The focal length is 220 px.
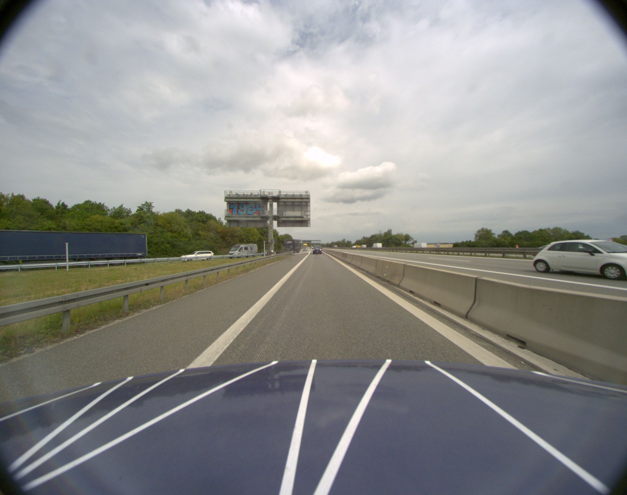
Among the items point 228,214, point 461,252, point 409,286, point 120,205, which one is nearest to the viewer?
point 409,286

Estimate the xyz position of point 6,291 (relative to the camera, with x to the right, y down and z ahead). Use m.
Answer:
(-15.32, 2.05, 10.95)

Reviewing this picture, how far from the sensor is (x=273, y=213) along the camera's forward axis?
37.1 m

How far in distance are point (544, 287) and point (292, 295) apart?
8.94 metres

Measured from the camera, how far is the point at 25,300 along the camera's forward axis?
8757 mm

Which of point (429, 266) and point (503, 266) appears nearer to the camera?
point (503, 266)

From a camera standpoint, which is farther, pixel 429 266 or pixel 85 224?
pixel 85 224

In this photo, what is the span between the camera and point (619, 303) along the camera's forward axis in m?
5.60

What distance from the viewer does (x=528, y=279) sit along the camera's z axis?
9.29 m

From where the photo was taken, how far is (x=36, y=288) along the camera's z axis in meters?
11.5

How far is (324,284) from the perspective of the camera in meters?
9.40

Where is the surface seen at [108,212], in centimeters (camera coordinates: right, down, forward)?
(-4516, -827, 4823)

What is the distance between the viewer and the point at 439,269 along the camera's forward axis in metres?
14.0

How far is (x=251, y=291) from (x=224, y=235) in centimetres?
4587

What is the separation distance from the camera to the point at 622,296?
6.22 meters

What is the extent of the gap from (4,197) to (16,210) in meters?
4.19

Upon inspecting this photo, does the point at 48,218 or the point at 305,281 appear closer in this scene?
the point at 305,281

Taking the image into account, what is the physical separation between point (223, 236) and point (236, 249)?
1290 cm

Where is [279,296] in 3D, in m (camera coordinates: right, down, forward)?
(-1.18, 1.58, 7.48)

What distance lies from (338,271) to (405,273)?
7.16m

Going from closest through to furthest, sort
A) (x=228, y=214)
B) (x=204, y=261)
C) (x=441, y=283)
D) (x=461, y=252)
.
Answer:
(x=441, y=283) → (x=461, y=252) → (x=204, y=261) → (x=228, y=214)

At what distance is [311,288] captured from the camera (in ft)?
28.2

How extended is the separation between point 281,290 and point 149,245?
36534 millimetres
